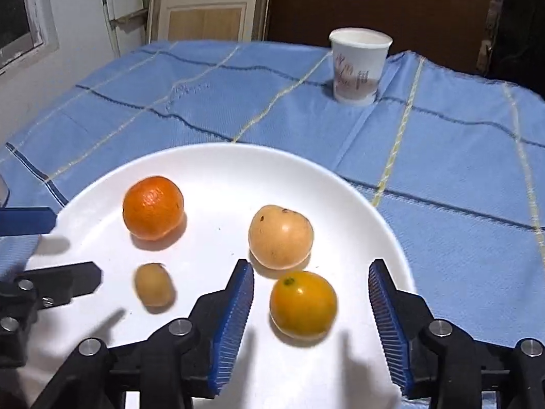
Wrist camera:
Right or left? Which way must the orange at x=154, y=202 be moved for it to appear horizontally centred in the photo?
Right
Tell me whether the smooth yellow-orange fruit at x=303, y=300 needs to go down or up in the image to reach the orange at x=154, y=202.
Up
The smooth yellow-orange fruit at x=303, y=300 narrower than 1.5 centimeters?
Nope
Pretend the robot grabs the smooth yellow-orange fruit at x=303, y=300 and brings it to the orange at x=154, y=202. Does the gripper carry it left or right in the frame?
Left
